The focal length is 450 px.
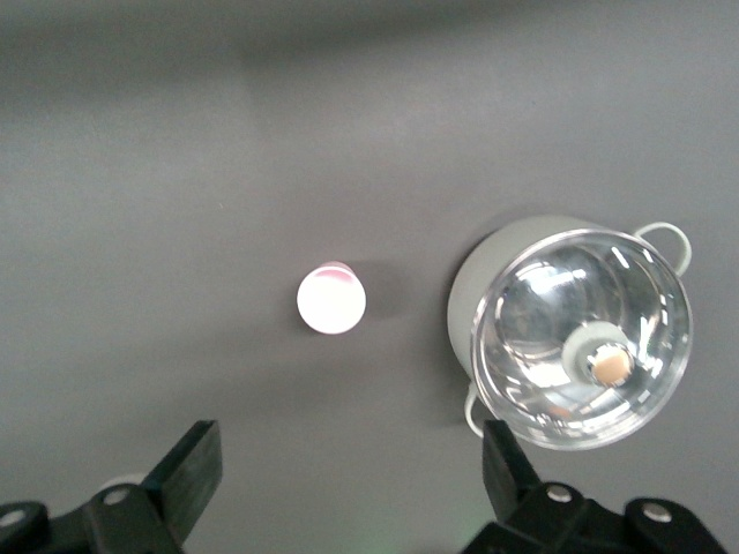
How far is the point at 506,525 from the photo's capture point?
9.2 centimetres

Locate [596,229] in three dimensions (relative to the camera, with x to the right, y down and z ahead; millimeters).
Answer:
(228, -51, 453)

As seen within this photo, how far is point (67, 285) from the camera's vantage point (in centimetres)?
56.5

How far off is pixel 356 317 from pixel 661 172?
436 mm

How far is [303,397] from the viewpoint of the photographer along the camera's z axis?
615mm

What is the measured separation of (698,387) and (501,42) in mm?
557

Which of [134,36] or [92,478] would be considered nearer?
[134,36]

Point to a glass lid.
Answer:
(582, 353)

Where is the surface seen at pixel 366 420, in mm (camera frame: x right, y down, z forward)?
(-8, 200, 628)

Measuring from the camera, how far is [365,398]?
2.035ft

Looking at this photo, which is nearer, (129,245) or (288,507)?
(129,245)

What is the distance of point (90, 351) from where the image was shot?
0.585m

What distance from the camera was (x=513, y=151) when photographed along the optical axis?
1.826 feet

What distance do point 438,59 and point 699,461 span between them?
69.6 cm

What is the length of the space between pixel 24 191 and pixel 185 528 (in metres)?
0.583

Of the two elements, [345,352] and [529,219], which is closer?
[529,219]

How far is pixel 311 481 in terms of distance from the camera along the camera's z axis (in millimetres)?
644

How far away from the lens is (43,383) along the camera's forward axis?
591mm
